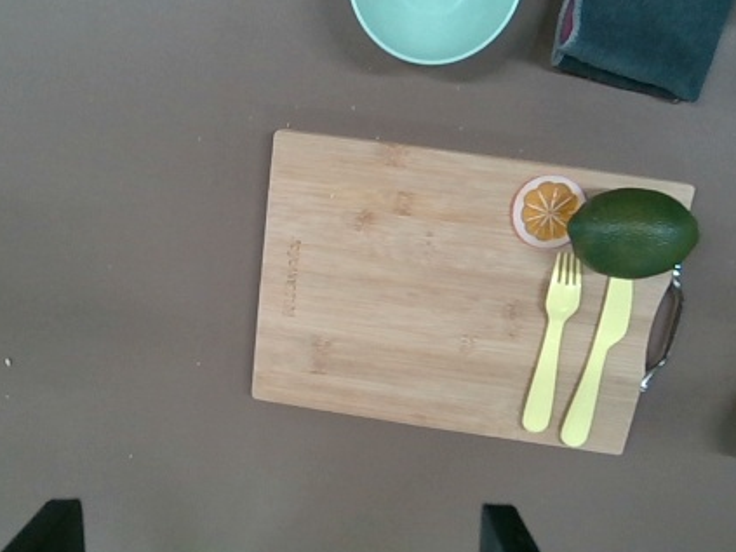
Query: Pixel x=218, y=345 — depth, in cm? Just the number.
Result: 60.3
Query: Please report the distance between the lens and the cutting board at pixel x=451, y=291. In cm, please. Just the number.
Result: 55.9
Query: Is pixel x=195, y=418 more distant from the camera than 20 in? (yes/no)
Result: Yes.
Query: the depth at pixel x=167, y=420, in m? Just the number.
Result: 0.629
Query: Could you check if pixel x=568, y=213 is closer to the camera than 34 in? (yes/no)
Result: Yes.
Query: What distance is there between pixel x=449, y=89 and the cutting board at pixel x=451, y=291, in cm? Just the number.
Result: 16.1
